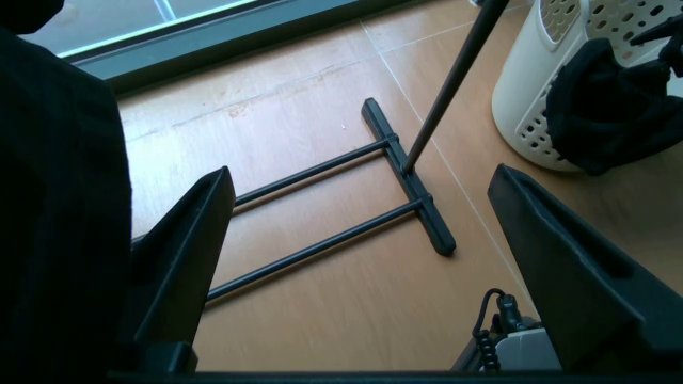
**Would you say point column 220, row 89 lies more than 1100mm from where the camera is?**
no

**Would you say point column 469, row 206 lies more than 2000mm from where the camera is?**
no

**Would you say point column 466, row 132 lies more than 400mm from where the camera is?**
yes

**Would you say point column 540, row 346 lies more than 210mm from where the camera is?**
yes

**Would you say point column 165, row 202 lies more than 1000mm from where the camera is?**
no

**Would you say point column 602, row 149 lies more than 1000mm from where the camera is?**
no

